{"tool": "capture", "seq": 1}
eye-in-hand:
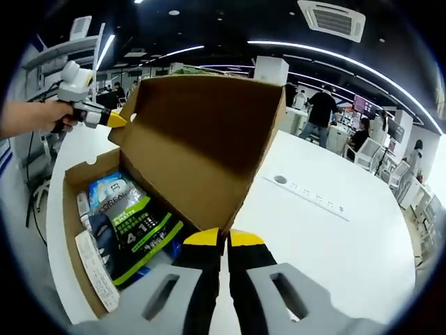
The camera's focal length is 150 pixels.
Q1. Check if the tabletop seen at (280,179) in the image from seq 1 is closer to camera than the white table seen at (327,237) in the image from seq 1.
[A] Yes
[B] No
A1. B

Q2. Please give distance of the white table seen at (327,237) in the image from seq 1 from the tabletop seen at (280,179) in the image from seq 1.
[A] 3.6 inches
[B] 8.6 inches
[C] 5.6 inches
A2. B

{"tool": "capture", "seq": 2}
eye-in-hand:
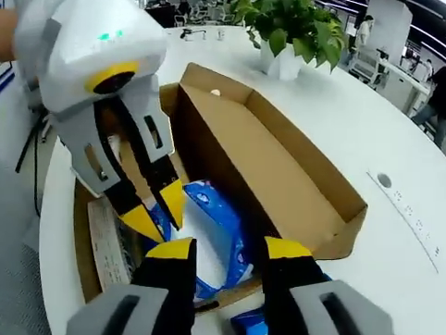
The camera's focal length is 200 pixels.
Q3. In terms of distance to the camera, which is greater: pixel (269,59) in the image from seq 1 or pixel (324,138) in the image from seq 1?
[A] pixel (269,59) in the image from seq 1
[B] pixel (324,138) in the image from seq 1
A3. A

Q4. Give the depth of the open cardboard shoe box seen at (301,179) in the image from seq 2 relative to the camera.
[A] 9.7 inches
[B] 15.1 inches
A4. A

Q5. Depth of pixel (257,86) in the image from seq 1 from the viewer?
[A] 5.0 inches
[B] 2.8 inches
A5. A

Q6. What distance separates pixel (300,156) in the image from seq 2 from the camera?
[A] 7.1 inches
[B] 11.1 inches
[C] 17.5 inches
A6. B

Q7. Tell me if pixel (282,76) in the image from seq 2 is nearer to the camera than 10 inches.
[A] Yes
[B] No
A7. B

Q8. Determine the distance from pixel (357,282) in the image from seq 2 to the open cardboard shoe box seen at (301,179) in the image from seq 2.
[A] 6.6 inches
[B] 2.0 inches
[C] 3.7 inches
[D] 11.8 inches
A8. A

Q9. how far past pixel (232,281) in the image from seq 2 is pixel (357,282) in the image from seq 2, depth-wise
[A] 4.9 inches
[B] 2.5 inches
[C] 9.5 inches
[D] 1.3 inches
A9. D

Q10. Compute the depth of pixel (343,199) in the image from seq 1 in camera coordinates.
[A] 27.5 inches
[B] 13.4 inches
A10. B

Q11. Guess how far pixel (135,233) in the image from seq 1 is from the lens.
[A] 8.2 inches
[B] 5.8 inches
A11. B

